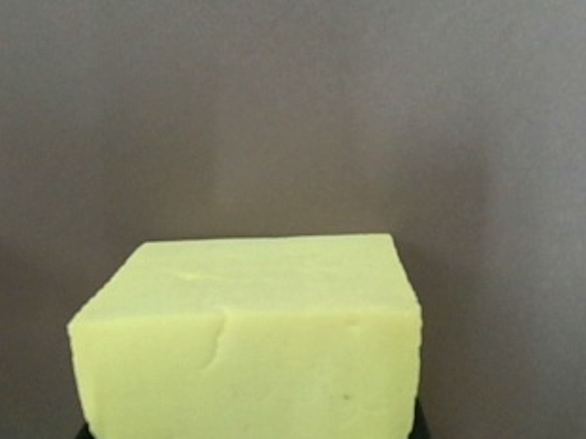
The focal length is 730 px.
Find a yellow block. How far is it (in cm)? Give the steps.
Location: (247, 364)
Edges: (92, 432), (409, 427)
Apparent span = sqrt((409 - 92)**2 + (432 - 427)**2) = 317 px
Actual span ~ 5.8 cm
Distance from the camera = focal length * actual span / apparent span = 730 * 5.8 / 317 = 13.4 cm
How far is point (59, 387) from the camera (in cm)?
19.6
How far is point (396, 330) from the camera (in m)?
0.125
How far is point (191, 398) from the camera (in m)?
0.127
